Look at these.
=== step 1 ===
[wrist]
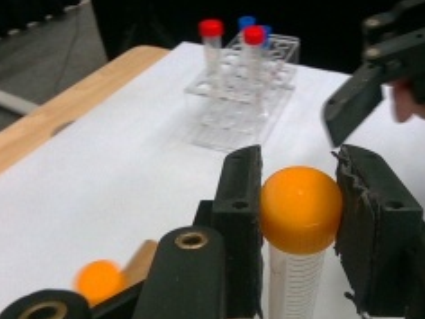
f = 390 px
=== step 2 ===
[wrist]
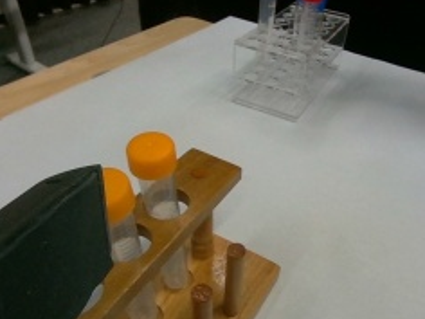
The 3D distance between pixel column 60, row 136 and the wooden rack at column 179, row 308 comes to 233 millimeters.
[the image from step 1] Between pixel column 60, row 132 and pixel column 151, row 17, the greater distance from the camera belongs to pixel column 151, row 17.
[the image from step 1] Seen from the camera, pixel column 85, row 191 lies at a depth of 414 millimeters.
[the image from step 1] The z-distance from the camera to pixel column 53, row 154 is 467 millimeters.
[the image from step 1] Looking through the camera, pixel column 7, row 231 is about 383 millimeters away.
